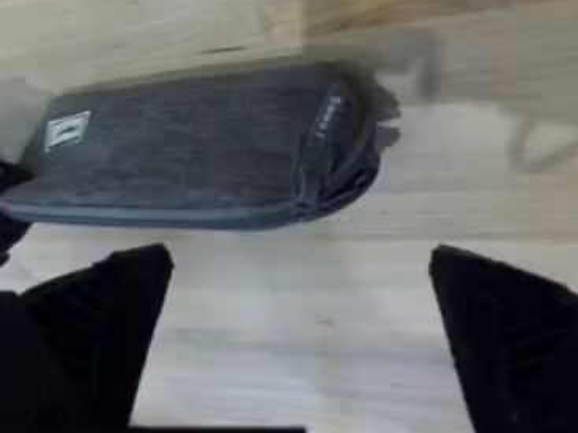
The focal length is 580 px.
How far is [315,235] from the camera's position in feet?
1.268

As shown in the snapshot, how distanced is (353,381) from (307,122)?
9.91 inches

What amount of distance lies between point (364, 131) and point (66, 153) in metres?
0.171

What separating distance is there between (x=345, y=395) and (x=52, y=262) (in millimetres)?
275

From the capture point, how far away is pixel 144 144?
30.7 cm

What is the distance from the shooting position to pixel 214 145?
11.51 inches

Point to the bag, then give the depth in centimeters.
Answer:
(194, 150), 29.5 centimeters

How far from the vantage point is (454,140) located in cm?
31.6

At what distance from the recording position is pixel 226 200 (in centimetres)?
28.2

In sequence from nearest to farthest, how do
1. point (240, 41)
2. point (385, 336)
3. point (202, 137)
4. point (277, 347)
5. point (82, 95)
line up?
point (202, 137) → point (240, 41) → point (82, 95) → point (385, 336) → point (277, 347)

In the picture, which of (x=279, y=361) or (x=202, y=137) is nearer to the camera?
(x=202, y=137)

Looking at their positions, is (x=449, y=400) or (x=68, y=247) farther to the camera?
(x=68, y=247)

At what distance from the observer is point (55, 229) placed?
474 mm

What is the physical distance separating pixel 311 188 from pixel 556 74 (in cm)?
13.2

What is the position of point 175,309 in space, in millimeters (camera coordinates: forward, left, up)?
(481, 95, -78)

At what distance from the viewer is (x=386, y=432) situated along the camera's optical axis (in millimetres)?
479

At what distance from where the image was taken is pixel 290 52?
0.320 m

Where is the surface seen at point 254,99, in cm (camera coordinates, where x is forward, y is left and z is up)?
(30.1, 1.8, 6.1)
